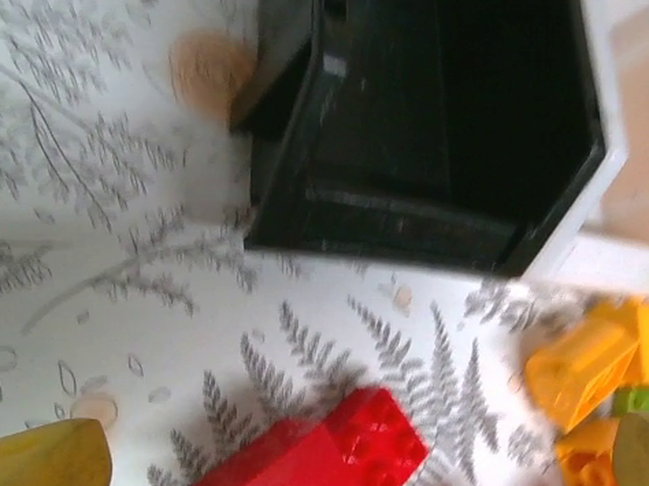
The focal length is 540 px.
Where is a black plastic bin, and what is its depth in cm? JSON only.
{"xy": [427, 133], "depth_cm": 25.6}
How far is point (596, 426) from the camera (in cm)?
26.2
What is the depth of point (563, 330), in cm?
27.9
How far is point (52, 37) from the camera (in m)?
0.18
